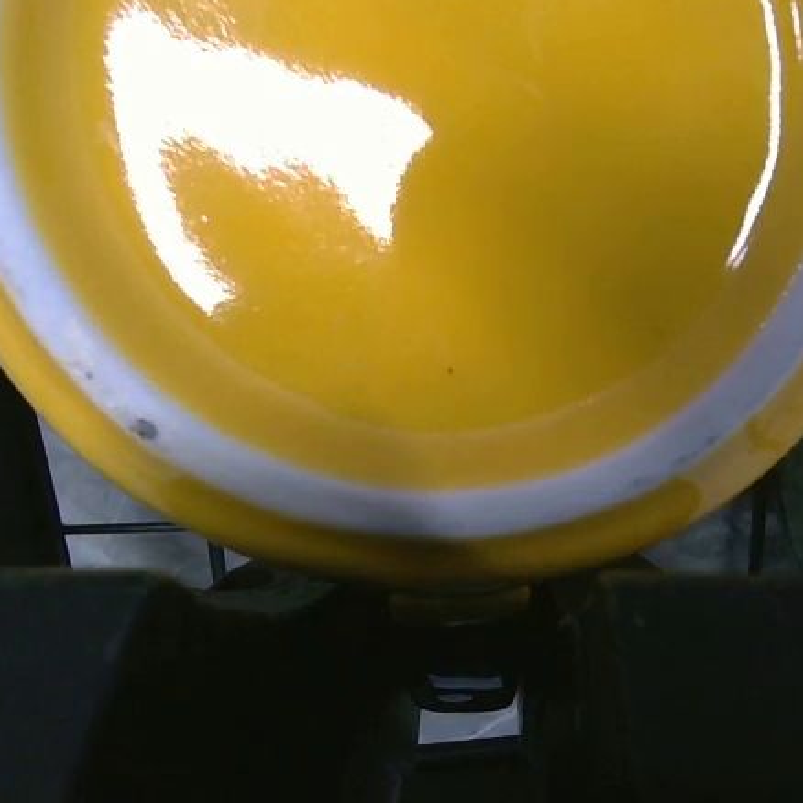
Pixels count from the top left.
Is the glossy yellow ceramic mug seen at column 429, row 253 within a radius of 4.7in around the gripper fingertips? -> yes
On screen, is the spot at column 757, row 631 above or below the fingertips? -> below
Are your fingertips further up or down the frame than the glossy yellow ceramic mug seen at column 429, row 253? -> down
